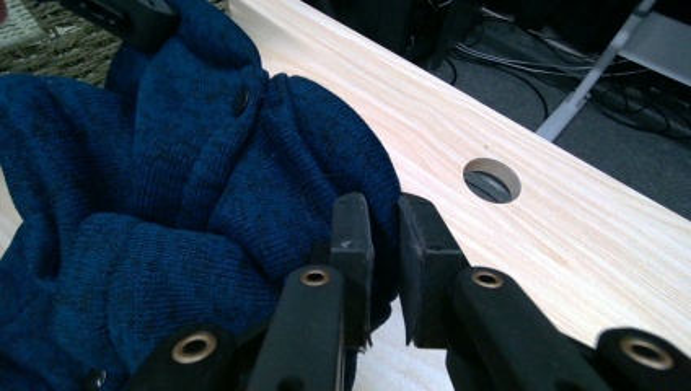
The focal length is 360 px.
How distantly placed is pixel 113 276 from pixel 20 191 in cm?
4.2

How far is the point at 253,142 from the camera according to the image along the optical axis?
0.113 m

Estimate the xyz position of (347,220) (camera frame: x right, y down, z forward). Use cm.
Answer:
(0.1, 0.6, 8.4)

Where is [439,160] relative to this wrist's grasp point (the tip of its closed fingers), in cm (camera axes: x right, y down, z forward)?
(7.5, -3.7, 20.1)

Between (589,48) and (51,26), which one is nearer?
(51,26)

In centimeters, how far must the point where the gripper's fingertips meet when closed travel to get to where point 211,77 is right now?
8.3

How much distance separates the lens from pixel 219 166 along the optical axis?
0.342 feet

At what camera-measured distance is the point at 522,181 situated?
0.305 meters

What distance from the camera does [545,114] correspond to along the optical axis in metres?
1.450

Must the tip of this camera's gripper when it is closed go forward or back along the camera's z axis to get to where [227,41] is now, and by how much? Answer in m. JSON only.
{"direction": "forward", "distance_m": 0.020}

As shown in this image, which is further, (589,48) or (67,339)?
(589,48)

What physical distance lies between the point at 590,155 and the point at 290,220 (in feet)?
5.114

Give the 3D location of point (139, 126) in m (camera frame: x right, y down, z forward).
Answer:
(-0.069, -0.023, 0.119)

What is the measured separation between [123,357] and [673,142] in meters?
1.913

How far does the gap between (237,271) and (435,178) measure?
237 mm

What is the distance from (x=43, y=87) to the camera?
121mm

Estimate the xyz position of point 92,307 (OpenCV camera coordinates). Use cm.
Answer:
(-6.1, 2.7, 8.4)

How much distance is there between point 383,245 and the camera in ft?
0.316

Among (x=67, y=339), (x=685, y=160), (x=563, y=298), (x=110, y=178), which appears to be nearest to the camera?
(x=67, y=339)

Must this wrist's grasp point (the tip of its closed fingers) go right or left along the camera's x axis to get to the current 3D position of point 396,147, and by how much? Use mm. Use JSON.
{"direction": "right", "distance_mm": 38}

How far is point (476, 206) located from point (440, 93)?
14.3 centimetres

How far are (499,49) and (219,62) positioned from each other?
1.871m

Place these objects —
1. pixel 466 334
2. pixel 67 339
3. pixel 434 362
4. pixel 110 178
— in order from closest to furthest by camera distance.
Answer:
1. pixel 466 334
2. pixel 67 339
3. pixel 110 178
4. pixel 434 362

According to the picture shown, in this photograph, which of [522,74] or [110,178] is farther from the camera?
[522,74]

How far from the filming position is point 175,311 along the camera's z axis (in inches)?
3.26

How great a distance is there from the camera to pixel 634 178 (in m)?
1.273

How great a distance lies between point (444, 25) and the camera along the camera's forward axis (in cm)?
140.8
